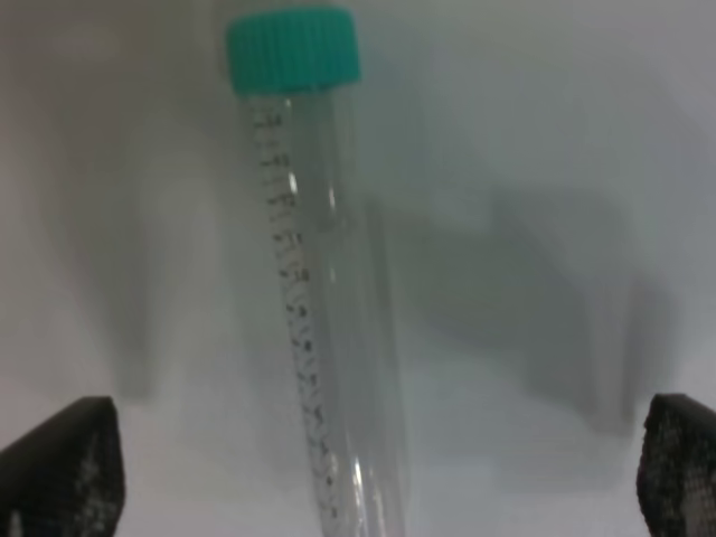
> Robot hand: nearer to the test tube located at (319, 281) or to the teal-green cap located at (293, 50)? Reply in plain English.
The nearer one: the test tube.
